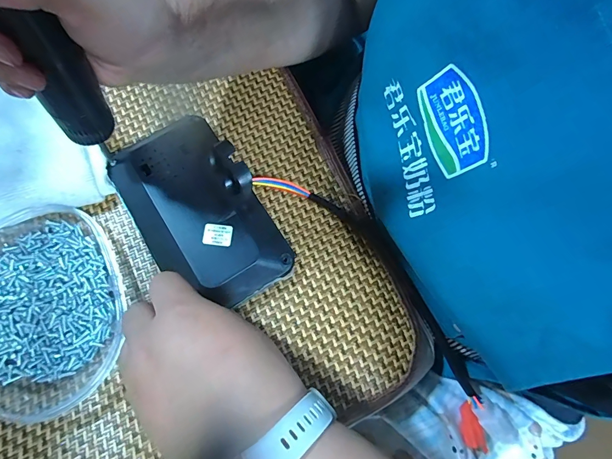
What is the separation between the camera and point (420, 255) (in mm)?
227

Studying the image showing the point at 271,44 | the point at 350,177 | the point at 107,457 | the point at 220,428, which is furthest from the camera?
the point at 350,177

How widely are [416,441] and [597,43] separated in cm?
27.1

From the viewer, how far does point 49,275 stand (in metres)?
0.256

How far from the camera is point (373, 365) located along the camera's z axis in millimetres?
262

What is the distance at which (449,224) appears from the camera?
214 millimetres

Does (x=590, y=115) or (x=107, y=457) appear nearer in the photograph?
(x=590, y=115)

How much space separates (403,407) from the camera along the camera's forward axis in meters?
0.292

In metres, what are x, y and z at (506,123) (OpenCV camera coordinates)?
(0.101, -0.054, 0.192)

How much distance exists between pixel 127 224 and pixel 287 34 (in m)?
0.195

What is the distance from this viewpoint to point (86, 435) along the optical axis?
23.2 cm

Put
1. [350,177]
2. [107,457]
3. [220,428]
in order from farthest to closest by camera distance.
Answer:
[350,177], [107,457], [220,428]

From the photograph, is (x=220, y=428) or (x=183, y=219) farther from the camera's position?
(x=183, y=219)

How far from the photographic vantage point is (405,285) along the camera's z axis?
289 millimetres

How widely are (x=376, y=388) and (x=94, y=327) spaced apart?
0.678 feet

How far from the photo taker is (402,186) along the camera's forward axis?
24.4 cm

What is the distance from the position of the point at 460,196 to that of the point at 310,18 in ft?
0.590

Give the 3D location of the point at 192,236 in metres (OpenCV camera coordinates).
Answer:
(-0.083, 0.005, 0.258)

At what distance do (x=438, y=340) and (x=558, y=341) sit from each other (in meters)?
0.142

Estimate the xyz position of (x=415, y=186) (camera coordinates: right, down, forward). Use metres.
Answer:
(0.069, -0.027, 0.236)

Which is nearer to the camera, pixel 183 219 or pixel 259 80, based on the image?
pixel 183 219

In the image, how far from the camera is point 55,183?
0.862ft

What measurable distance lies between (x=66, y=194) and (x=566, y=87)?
316mm
